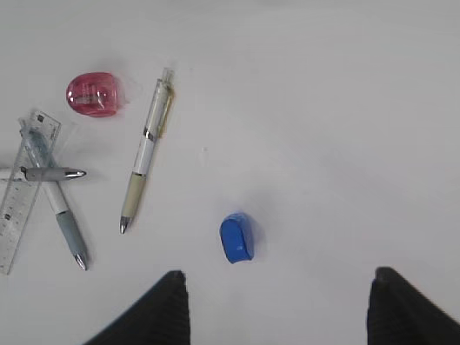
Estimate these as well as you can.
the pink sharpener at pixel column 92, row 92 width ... 42 mm.
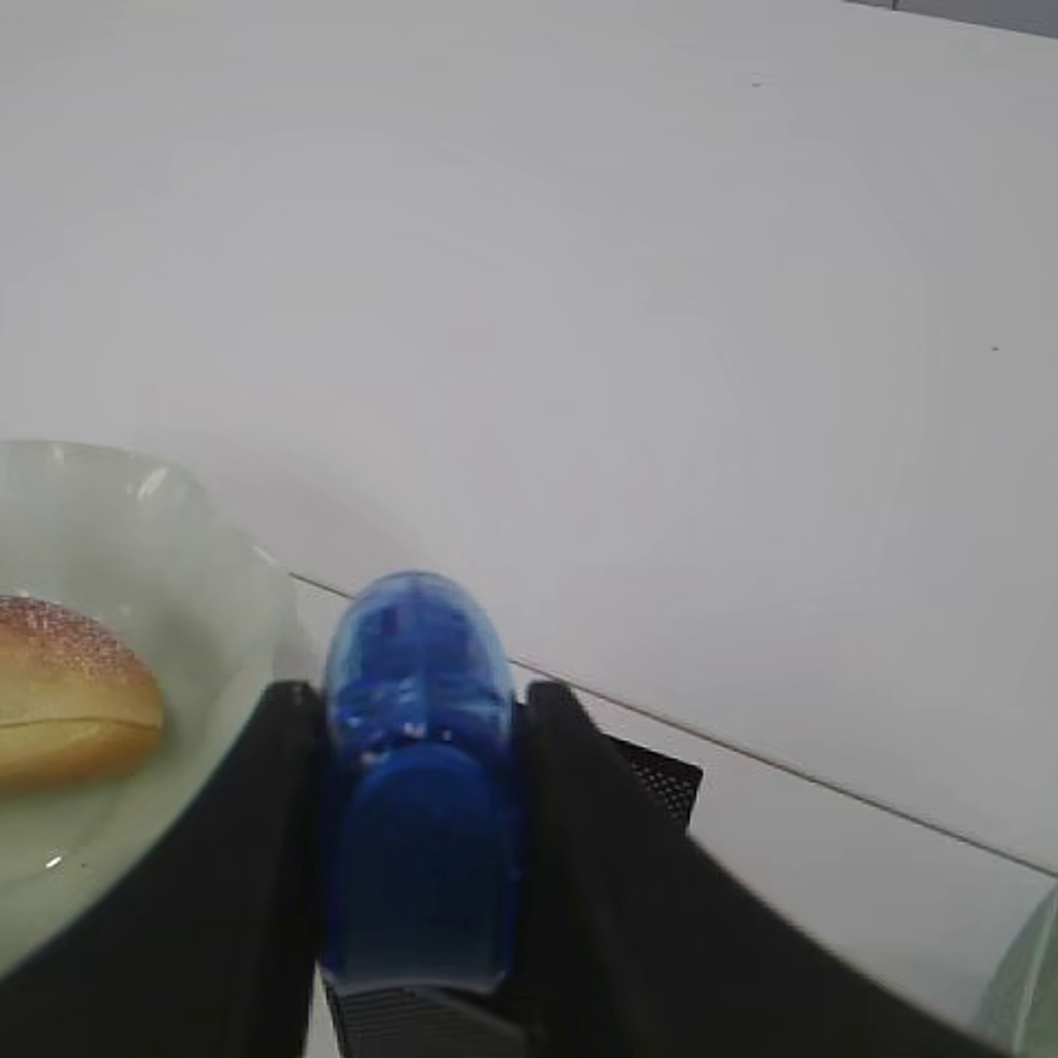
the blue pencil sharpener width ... 17 mm.
